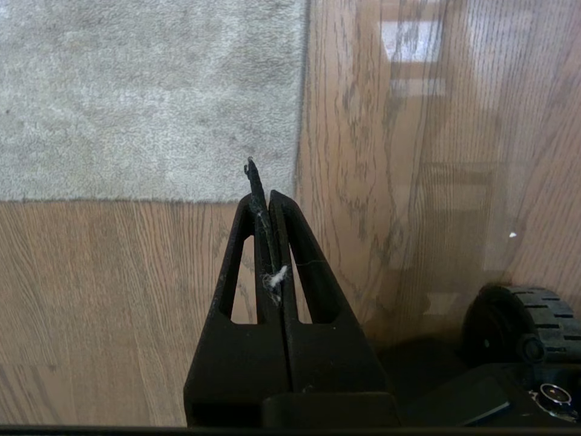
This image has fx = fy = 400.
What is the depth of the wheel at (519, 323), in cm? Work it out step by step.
Actual size: about 13.7 cm
Endpoints: (463, 325), (580, 322)
Apparent size = sqrt((580 - 463)^2 + (325 - 322)^2) = 117 px
Depth = focal length * actual size / apparent size = 400 * 13.7 / 117 = 46.8 cm
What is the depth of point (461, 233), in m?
0.504
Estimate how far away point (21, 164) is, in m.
0.478
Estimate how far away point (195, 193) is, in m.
0.470
